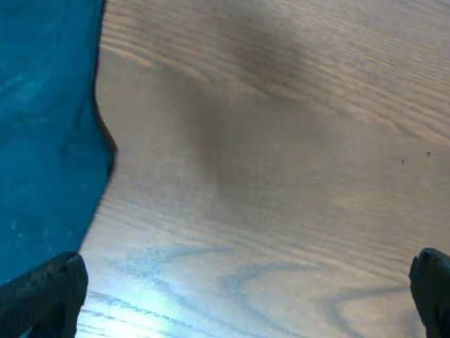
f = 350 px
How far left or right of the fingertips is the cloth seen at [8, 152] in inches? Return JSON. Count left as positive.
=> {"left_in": 9.6}
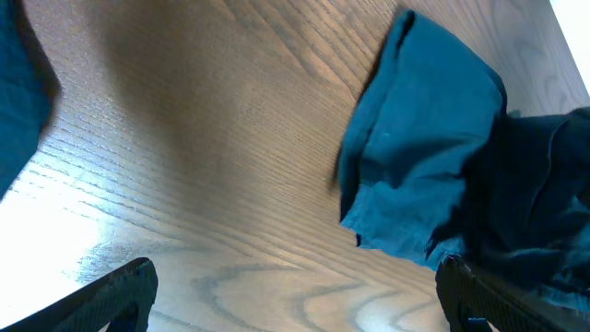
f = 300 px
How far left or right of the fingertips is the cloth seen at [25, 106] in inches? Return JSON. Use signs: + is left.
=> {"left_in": 5.9}
